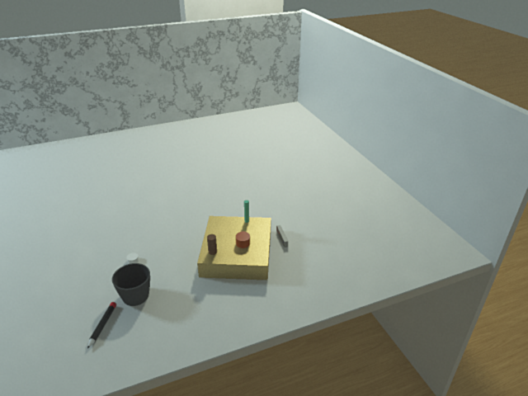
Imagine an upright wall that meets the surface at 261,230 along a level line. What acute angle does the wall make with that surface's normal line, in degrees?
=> 0 deg
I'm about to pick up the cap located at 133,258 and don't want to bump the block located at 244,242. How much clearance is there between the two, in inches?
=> 6.3 inches
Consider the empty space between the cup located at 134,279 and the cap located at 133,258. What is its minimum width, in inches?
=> 2.9 inches
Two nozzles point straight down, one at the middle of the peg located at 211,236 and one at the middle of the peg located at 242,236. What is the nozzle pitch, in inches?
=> 3.1 inches
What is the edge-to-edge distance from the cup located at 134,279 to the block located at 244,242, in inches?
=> 4.3 inches
